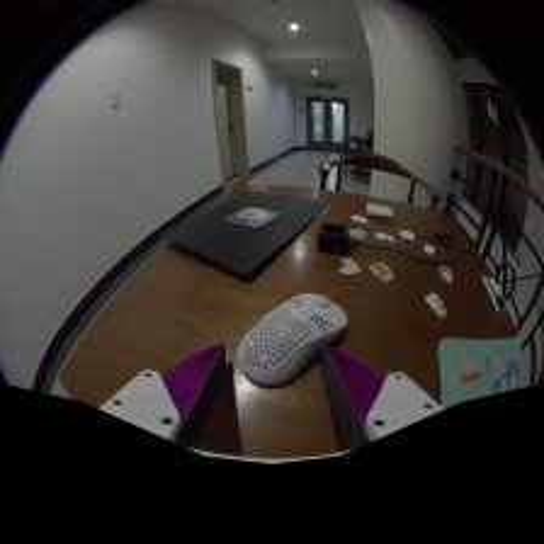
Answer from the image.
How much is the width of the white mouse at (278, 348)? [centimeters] 5.5 centimeters
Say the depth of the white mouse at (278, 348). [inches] 6.6 inches
